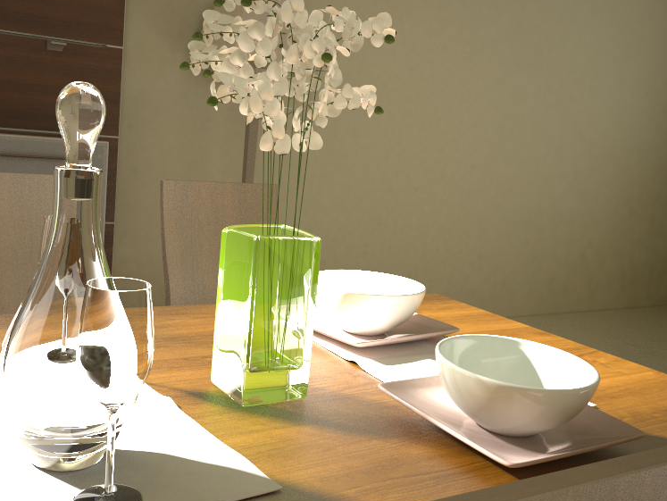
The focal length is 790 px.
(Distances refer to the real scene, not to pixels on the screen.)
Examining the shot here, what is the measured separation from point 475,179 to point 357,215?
0.93 meters

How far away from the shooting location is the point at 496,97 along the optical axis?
16.5 feet

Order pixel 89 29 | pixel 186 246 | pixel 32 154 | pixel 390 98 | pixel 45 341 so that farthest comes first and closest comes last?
pixel 390 98, pixel 89 29, pixel 32 154, pixel 186 246, pixel 45 341

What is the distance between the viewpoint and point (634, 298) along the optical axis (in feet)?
20.5

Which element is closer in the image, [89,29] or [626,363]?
[626,363]

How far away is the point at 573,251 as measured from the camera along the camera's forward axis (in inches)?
226

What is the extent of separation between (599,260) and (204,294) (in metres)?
4.47

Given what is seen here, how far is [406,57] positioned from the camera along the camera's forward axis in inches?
181

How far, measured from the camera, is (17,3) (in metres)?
3.38

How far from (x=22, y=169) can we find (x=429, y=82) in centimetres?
247

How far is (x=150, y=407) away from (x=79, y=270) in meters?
0.31

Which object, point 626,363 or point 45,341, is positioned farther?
point 626,363

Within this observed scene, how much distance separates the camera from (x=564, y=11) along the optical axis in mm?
5231

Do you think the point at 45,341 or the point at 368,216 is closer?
the point at 45,341

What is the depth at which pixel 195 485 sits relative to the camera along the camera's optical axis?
88 cm

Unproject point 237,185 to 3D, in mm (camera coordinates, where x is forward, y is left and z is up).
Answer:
(2206, 265, 181)

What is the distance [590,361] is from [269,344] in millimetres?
751

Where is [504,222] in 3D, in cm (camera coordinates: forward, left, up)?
(529, -115, 19)

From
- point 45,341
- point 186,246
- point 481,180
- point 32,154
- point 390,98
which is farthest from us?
point 481,180

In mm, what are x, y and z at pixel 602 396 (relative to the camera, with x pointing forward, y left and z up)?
(1356, -463, -251)

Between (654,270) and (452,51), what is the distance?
2777mm

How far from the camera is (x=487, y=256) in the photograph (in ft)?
17.3

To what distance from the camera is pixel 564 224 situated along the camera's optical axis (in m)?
5.63
